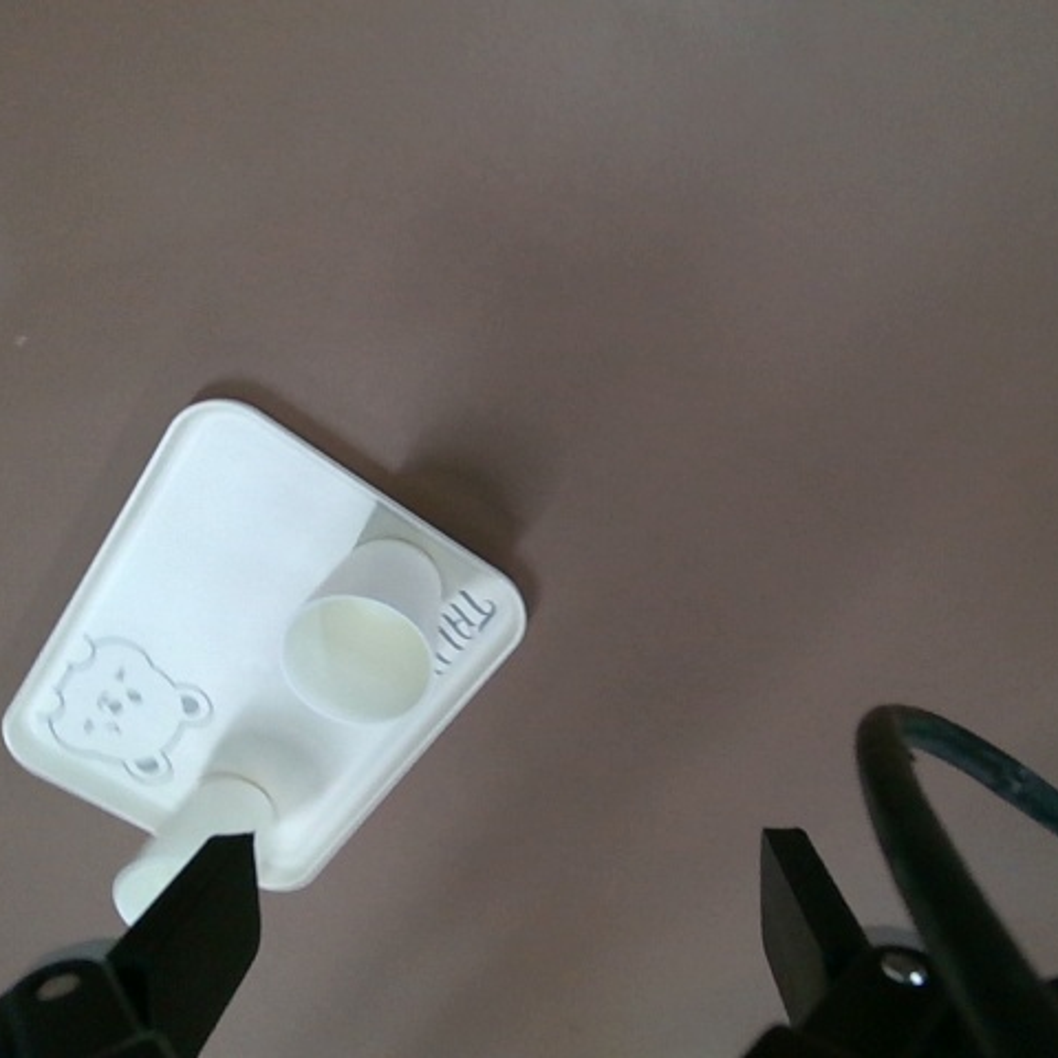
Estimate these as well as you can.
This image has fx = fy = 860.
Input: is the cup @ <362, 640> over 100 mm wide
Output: no
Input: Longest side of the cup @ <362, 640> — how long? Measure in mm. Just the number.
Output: 96
